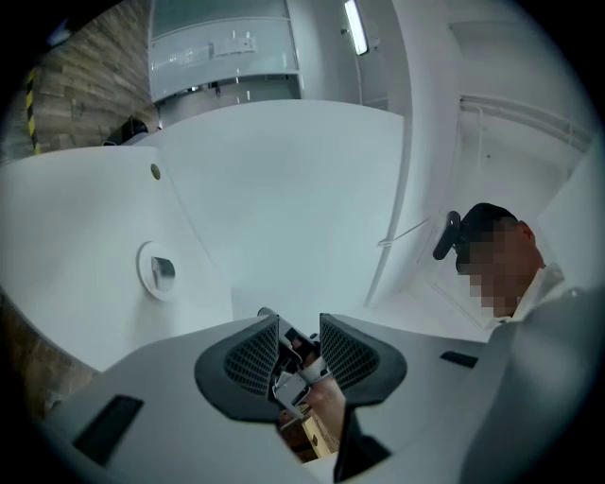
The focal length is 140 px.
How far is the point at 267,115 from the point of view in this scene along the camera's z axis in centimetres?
44.1

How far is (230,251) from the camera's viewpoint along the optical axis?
706 millimetres

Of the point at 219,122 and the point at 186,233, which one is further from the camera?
the point at 186,233

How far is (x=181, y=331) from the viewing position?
318 millimetres

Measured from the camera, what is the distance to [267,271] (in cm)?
88.3

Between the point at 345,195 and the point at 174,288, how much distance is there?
907 mm

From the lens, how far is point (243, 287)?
0.881m

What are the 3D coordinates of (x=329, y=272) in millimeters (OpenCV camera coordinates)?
(210, 254, 1151)

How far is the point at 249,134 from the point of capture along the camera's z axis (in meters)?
0.458

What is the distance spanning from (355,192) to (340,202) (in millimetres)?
119

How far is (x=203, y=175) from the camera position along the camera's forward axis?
0.471 meters

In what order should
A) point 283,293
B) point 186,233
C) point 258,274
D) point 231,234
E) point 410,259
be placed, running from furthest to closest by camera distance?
point 410,259
point 283,293
point 258,274
point 231,234
point 186,233

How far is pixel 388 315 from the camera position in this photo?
6.989 ft

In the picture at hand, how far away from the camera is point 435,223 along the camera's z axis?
1.531 metres

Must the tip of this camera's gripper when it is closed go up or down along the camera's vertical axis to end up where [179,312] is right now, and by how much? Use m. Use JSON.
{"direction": "down", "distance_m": 0.176}

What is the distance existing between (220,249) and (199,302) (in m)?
0.281

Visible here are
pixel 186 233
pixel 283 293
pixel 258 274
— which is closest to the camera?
pixel 186 233

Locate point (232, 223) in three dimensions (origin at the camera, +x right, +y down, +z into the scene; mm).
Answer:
(-340, -87, 631)

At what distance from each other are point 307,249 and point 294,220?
23.2cm

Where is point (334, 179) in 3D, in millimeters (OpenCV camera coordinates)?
(159, -332, 708)

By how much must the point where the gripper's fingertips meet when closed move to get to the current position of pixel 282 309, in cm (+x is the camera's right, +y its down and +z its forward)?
(-20.1, 54.8, 108.0)

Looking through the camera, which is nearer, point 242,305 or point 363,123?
point 363,123

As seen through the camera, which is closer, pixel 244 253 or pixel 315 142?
pixel 315 142

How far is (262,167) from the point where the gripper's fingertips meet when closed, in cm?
60.4

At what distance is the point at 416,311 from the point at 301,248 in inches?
105.27

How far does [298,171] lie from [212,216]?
44.4cm

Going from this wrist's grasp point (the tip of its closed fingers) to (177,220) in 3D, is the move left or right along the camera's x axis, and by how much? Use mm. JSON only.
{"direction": "left", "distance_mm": 502}
